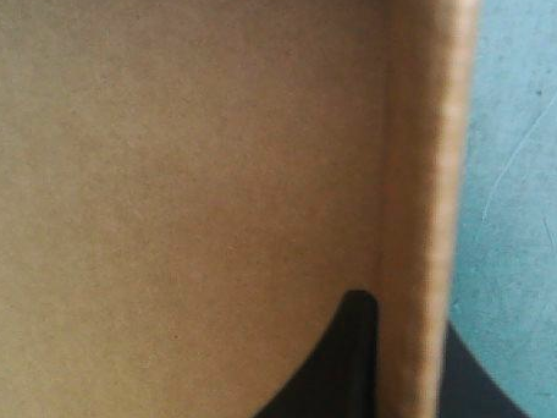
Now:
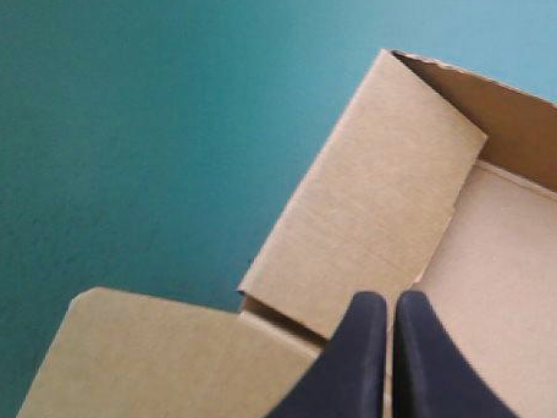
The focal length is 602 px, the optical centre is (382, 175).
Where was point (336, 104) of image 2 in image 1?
out of view
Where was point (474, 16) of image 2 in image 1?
out of view
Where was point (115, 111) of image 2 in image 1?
out of view
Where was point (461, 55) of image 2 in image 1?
out of view
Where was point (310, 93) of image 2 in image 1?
out of view
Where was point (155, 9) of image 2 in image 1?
out of view
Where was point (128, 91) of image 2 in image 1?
out of view
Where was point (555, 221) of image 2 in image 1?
out of view
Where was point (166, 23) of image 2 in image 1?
out of view
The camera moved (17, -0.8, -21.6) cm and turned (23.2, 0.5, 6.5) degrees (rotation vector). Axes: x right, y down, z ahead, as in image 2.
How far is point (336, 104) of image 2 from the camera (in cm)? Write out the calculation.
Match in image 1: out of view, so can't triangulate
Depth ≈ 50.9 cm
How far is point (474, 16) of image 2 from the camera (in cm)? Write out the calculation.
Match in image 1: out of view, so can't triangulate
Depth ≈ 53.5 cm
